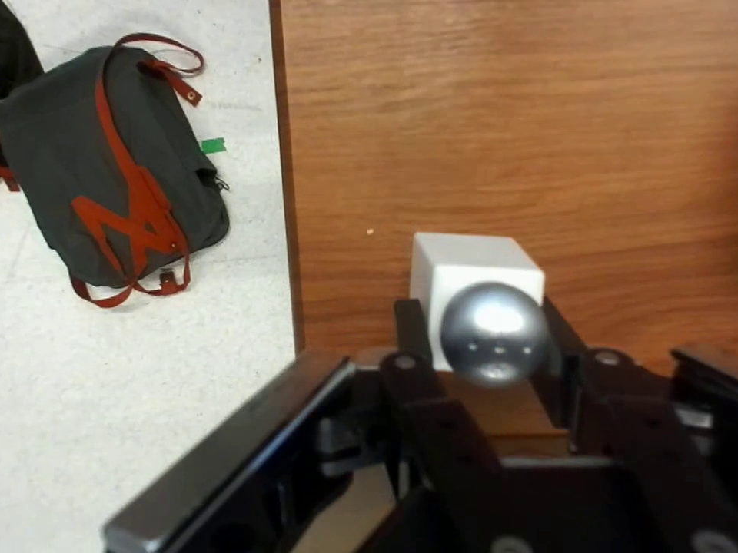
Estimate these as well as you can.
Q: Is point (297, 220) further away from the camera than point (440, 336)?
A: yes
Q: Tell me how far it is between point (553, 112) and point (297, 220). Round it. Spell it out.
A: twelve centimetres
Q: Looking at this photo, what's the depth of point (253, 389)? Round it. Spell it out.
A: one hundred seven centimetres
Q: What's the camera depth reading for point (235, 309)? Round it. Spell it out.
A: one hundred four centimetres
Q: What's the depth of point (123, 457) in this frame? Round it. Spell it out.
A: one hundred ten centimetres
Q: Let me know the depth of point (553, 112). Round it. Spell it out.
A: twenty-four centimetres
